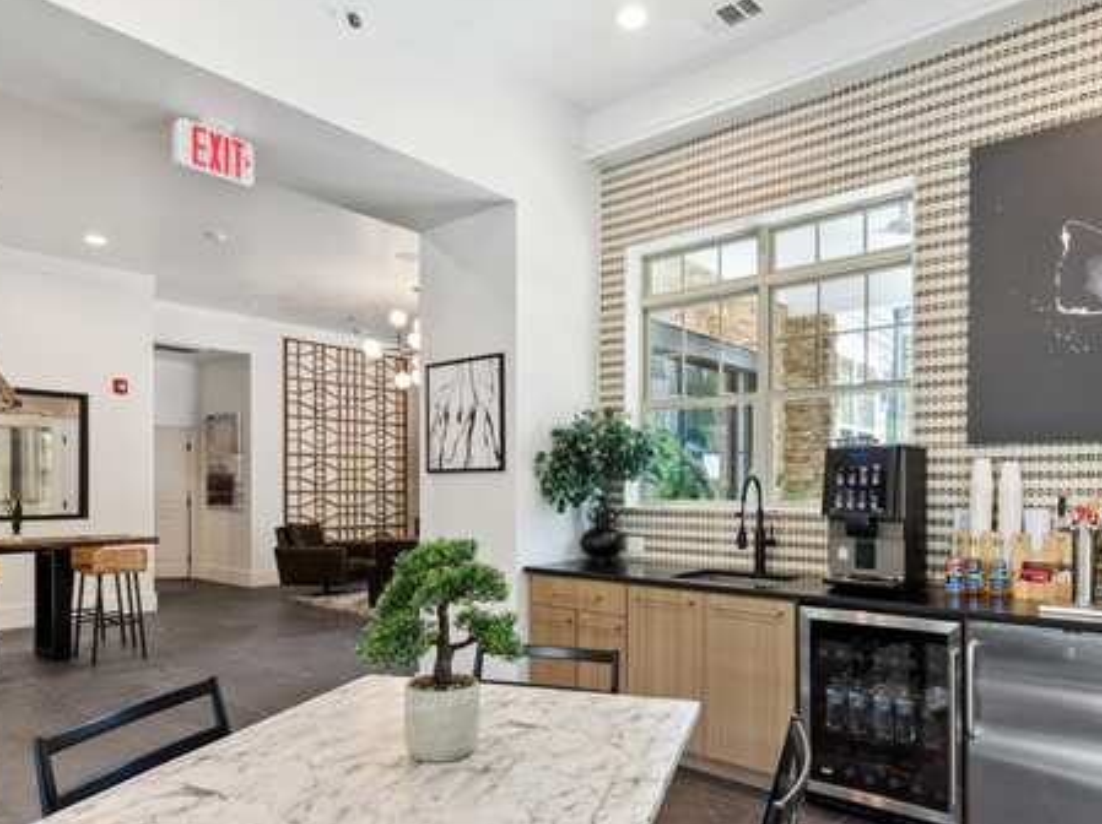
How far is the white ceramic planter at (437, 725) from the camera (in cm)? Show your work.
Edge pixels: (422, 679), (422, 762)
True size ~ 16.8 cm
Apparent size = 762 - 679 = 83 px
Focal length ~ 760 px
Depth = focal length * true size / apparent size = 760 * 16.8 / 83 = 153.8 cm
